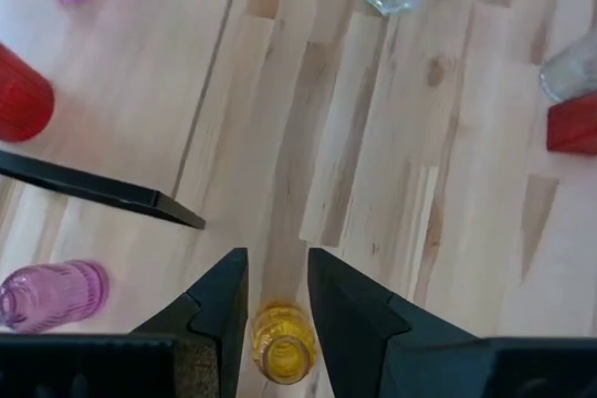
<question>To stack the yellow vase at (283, 333) on top of the purple vase at (50, 294), which way across the picture must the yellow vase at (283, 333) be moved, right or left?</question>
<answer>Left.</answer>
<question>Reading the picture like a line of English text, which of the yellow vase at (283, 333) or the purple vase at (50, 294) would you reach first?</question>
<answer>The purple vase.</answer>
